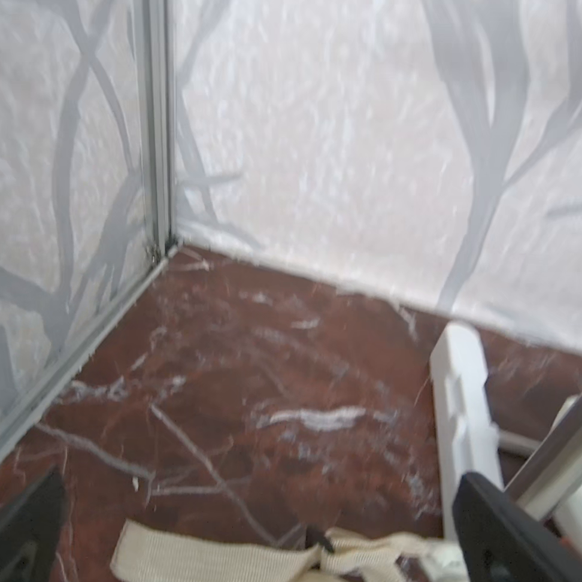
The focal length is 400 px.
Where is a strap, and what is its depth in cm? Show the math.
Pixel: (242, 580)
Edges: (110, 566), (406, 579)
Size in the image = sqrt((406 - 110)^2 + (579 - 566)^2) = 296 px
Physical size: about 18.3 cm
Distance = focal length * physical size / size in the image = 400 * 18.3 / 296 = 24.7 cm
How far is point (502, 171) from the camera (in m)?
0.426
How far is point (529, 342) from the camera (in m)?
0.458
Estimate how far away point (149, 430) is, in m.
0.324
